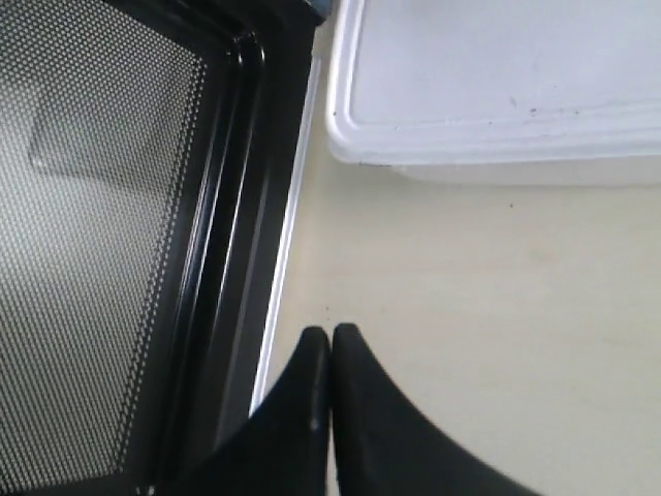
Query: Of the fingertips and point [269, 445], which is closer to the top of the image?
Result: The fingertips.
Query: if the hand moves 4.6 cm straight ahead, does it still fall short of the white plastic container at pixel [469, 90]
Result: Yes.
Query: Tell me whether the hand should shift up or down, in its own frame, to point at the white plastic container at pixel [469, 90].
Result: Up.
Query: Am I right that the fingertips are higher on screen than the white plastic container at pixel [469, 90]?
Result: No.
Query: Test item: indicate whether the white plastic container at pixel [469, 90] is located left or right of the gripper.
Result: Right.
